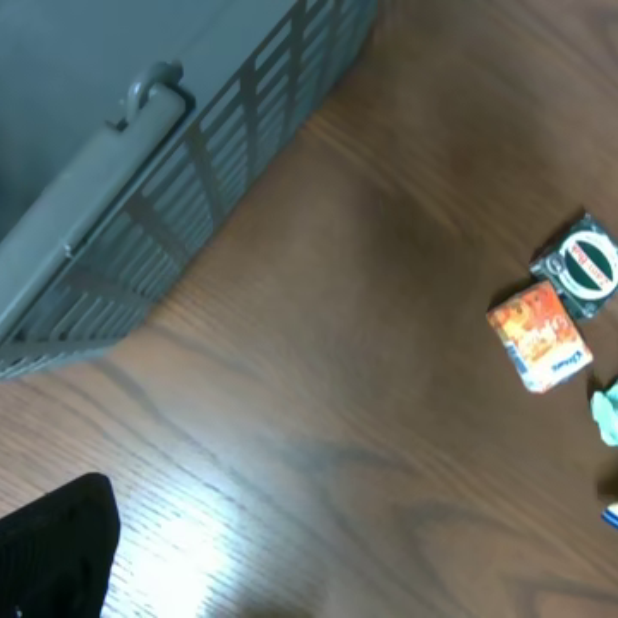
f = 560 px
How broad is the package located at [533, 323] (inches)? Close to 2 in.
What's farther from the viewpoint: the small handle or the package located at [533, 323]? The farther one is the package.
